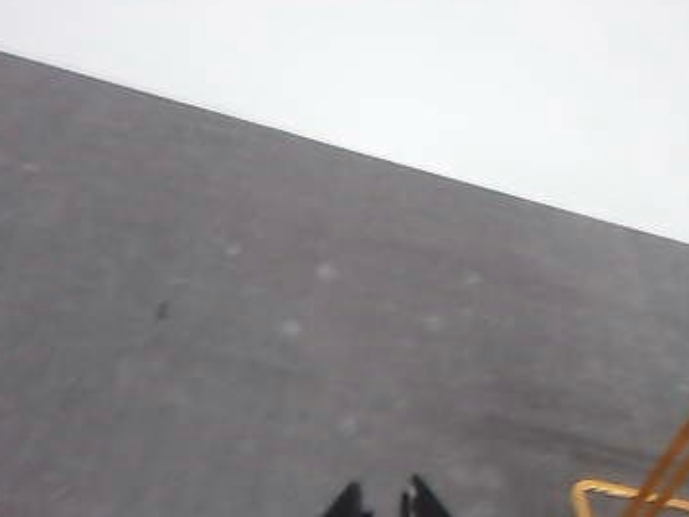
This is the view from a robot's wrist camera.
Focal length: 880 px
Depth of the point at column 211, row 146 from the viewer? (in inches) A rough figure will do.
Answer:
28 in.
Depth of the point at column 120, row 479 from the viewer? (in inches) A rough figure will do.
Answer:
16 in.
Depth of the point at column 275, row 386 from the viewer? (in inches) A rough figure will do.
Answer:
19 in.
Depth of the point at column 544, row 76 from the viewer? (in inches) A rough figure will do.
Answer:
28 in.
